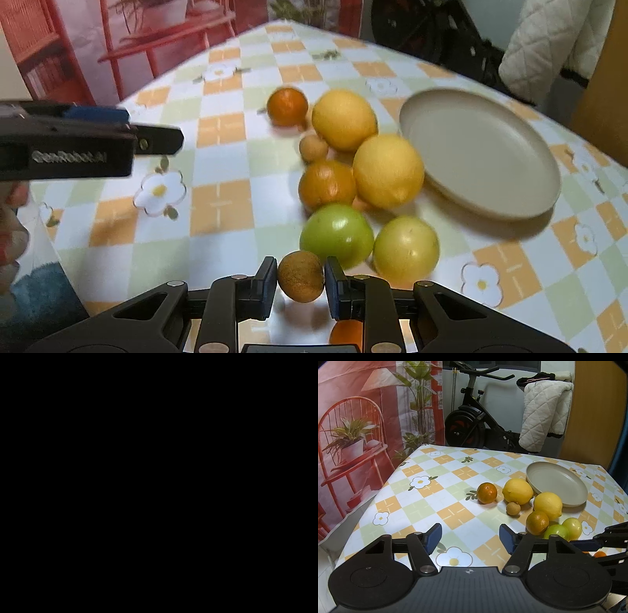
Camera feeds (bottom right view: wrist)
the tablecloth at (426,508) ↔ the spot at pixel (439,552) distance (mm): 106
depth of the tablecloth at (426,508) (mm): 292
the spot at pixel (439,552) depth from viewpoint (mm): 219
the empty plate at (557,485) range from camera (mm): 358
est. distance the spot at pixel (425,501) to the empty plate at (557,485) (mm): 354
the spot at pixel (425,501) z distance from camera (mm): 310
